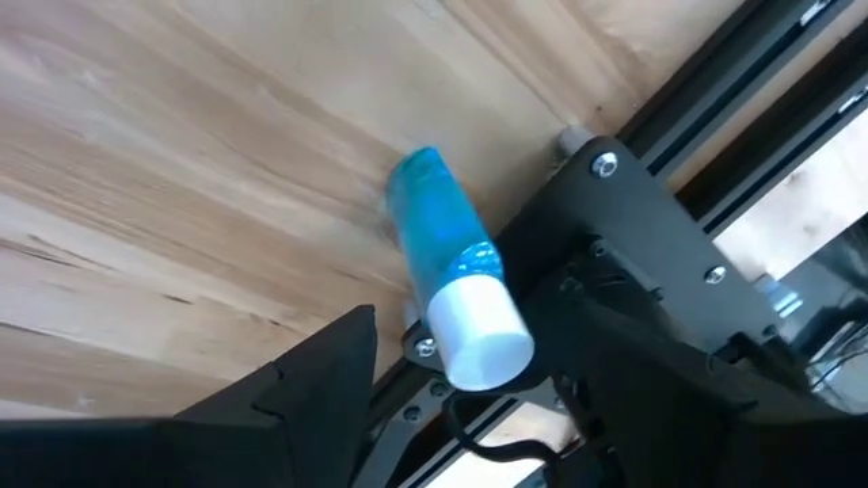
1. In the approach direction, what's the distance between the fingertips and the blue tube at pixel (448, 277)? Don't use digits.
Eleven millimetres.
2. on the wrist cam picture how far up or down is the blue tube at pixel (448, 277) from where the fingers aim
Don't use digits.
Up by six millimetres.
